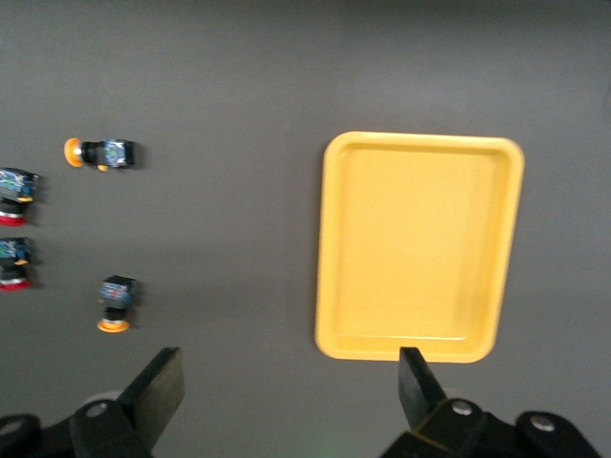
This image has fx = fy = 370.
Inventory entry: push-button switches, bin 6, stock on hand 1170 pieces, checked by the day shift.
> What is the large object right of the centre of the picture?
A yellow tray.
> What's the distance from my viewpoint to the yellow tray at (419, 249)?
about 54.4 cm
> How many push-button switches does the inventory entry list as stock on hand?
1170 pieces.
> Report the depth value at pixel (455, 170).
about 51.7 cm
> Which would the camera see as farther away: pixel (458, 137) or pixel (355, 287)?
pixel (355, 287)
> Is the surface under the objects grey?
Yes, it's grey.
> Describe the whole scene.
A shallow yellow tray sits empty on a plain grey surface, to the right of centre. On the left are four small dark parts, two with orange ends and two with red ends. Black gripper fingers reach in from the bottom edge.
